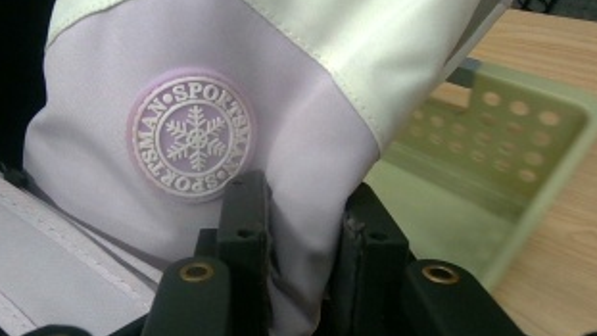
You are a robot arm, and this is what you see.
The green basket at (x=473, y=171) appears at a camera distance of 27.7 cm.
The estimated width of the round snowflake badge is 2.7 cm.
